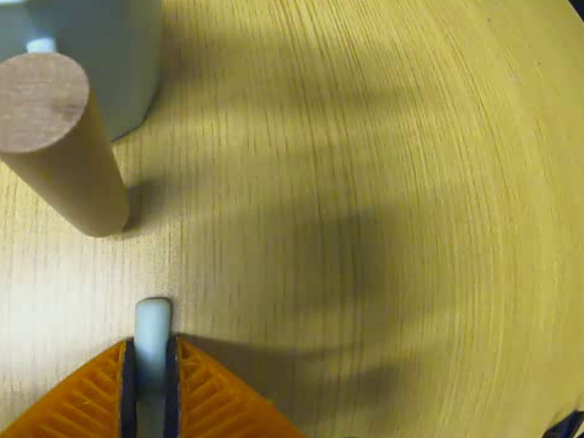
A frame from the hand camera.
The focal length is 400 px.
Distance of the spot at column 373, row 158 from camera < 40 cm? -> Yep
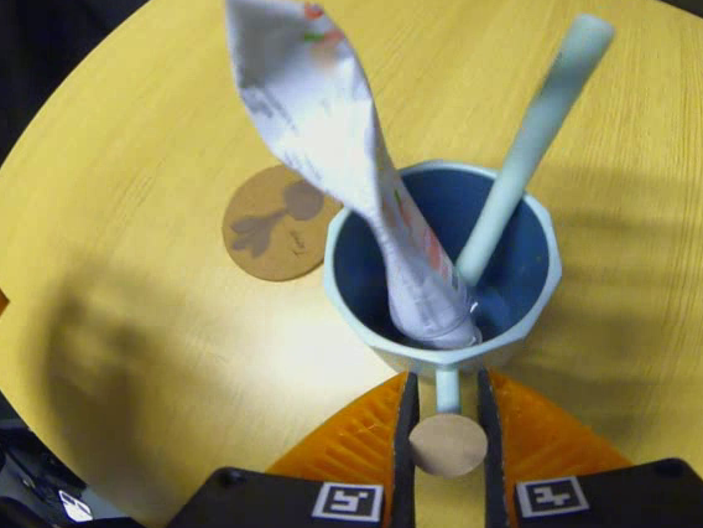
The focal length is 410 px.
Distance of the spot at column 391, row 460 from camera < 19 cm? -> Yep
